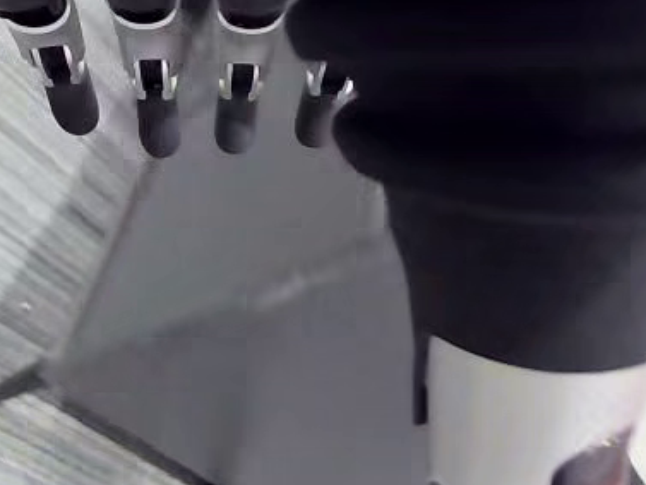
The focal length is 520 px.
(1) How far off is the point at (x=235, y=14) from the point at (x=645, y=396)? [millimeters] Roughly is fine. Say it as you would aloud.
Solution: one hundred eight millimetres
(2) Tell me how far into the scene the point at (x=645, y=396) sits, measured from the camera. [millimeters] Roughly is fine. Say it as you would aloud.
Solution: eighty millimetres
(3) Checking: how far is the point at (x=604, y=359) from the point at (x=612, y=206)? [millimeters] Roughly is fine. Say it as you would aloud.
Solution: twenty-one millimetres
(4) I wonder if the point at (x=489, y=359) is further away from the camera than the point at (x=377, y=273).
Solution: no
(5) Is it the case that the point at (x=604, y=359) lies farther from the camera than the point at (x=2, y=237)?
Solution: no
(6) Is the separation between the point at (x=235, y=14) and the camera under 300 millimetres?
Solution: yes
